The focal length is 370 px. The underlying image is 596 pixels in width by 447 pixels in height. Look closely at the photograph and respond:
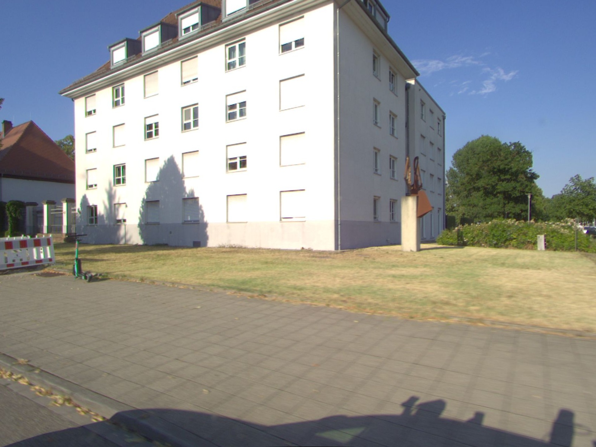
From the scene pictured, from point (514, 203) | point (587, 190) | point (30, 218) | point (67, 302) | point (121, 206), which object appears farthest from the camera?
point (514, 203)

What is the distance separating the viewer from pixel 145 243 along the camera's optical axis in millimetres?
24262

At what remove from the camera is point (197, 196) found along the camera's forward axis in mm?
22102

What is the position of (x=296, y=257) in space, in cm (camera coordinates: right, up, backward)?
(-6, -133, -1462)

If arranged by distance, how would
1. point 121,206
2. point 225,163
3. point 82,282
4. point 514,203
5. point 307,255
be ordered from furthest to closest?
point 514,203
point 121,206
point 225,163
point 307,255
point 82,282

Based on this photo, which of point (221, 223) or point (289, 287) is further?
point (221, 223)

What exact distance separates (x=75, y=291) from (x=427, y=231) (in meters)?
27.1

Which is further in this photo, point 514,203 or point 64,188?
point 514,203

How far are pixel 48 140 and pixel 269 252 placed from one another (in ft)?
143

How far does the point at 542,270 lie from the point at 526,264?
1.59 m

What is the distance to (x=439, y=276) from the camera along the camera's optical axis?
30.2 feet

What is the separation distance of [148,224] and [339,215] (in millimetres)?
14190

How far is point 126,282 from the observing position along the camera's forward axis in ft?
32.0

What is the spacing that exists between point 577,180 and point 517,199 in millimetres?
38668

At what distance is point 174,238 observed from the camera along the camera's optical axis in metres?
23.3

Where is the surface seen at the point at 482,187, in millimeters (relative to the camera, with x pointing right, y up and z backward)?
(36186, 6683, -70519)

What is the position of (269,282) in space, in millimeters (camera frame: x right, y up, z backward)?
(-669, -1338, -8611)

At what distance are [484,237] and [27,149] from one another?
48.4m

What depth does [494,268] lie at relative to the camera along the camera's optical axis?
37.1ft

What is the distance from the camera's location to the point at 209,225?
21536 mm

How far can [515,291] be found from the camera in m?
7.17

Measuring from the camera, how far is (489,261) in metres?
13.3
